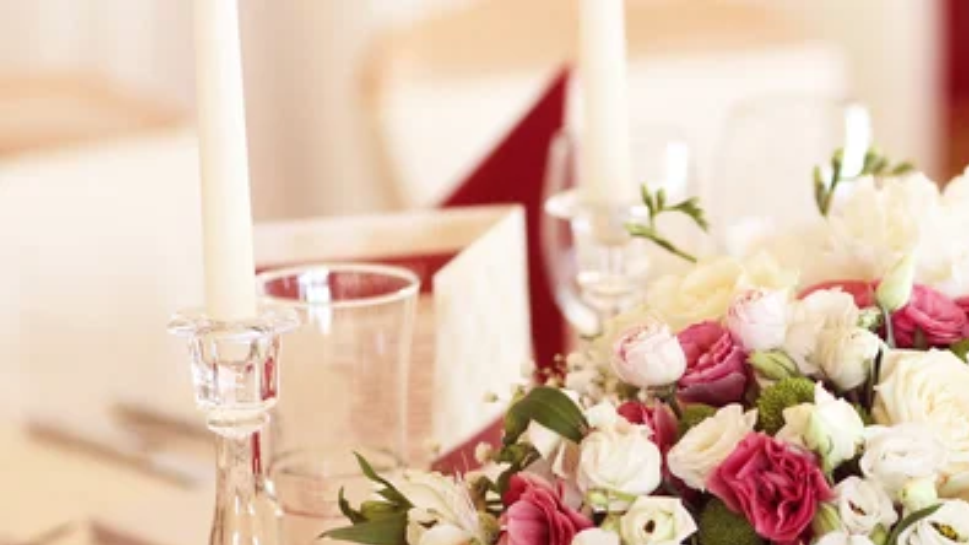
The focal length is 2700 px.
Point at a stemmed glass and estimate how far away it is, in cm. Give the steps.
Location: (602, 234)
Edge pixels: (565, 317), (663, 128)
Size in the image = sqrt((663 - 565)^2 + (317 - 128)^2) = 213 px
True size: about 10.0 cm
Depth = focal length * true size / size in the image = 2700 * 10.0 / 213 = 126.8 cm
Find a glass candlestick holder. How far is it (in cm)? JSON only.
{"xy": [239, 460], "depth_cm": 101.0}
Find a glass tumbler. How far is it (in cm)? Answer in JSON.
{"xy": [337, 430], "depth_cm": 115.7}
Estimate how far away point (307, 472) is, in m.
1.14
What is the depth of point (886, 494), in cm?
92.4
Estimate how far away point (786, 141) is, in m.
1.47
